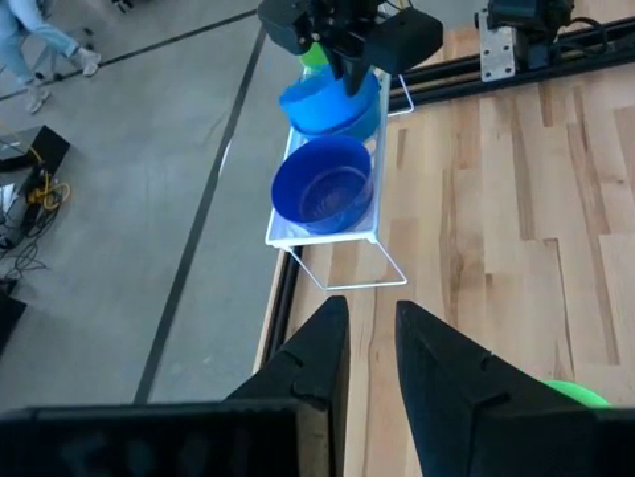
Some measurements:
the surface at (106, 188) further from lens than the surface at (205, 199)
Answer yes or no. yes
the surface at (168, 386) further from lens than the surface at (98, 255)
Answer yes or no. no
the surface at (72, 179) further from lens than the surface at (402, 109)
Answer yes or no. yes
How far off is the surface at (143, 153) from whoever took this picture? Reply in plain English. That's 2.72 m.
